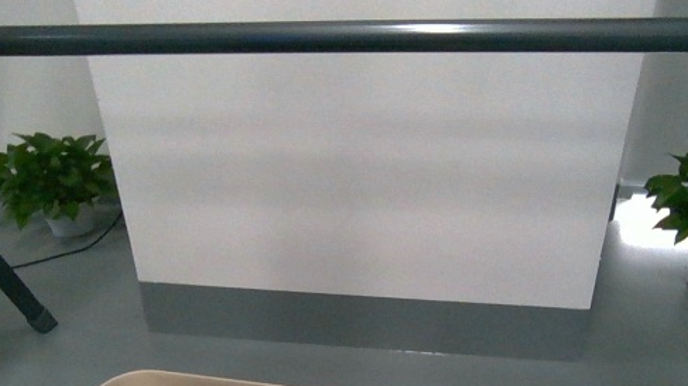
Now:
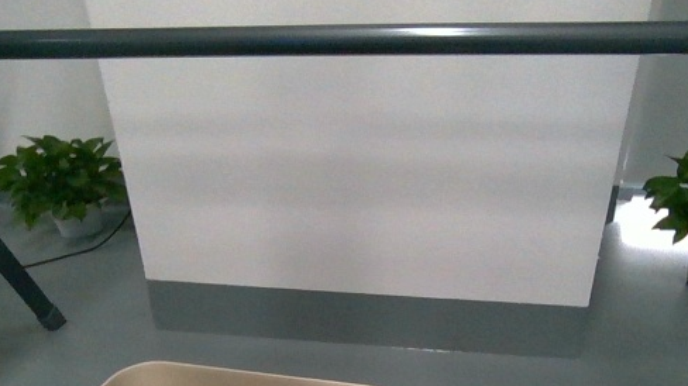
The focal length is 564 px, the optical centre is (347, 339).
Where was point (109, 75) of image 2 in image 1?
[99, 72]
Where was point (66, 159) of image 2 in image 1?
[58, 157]
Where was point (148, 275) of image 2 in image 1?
[141, 276]
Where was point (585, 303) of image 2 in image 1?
[587, 305]
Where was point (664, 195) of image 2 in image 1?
[666, 194]
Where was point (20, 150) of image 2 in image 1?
[11, 147]
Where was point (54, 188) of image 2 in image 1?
[45, 186]
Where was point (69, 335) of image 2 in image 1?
[60, 339]
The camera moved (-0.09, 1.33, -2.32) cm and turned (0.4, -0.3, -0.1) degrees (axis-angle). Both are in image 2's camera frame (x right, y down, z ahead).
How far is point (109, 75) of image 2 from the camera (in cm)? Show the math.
Same point in image 1: (99, 72)
Lens distortion: small
With the camera's turn undone = (99, 72) rotated by (-0.4, 0.3, 0.1) degrees = (104, 77)
Parallax in x = 104 - 109 = -5 px, too small to triangulate
Depth: about 93.2 cm
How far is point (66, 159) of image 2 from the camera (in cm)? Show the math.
Same point in image 1: (58, 157)
Lens distortion: small
With the camera's turn undone = (58, 157) rotated by (-0.4, 0.3, 0.1) degrees = (63, 161)
Parallax in x = 63 - 66 = -3 px, too small to triangulate
Depth: about 153.7 cm
